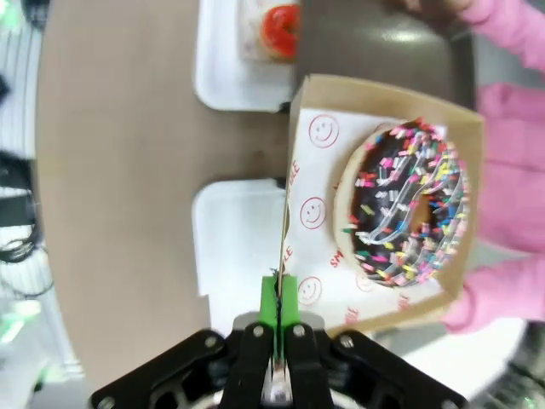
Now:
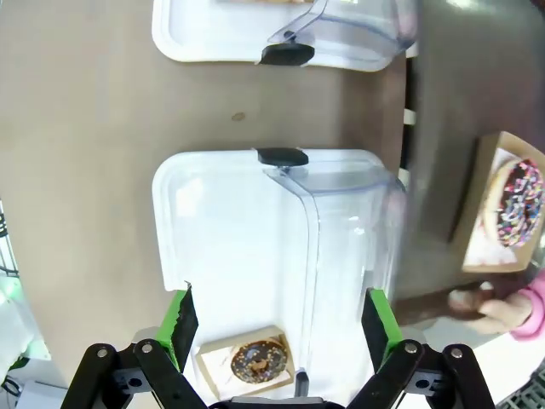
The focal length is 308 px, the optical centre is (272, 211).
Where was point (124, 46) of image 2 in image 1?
[166, 93]
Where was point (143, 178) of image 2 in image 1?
[182, 203]
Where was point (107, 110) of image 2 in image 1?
[152, 146]
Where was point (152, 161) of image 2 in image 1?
[191, 189]
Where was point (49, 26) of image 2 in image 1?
[94, 67]
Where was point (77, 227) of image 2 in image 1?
[120, 246]
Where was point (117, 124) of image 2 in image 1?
[161, 159]
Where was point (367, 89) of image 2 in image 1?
hidden
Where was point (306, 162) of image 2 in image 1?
hidden
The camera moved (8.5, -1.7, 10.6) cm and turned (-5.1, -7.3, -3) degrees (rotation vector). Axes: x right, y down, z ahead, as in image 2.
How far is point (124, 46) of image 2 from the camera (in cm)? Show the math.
Match in image 1: (166, 93)
Lens distortion: too large to triangulate
Depth ≈ 30.5 cm
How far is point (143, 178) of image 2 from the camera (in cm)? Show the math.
Match in image 1: (182, 203)
Lens distortion: too large to triangulate
Depth ≈ 36.2 cm
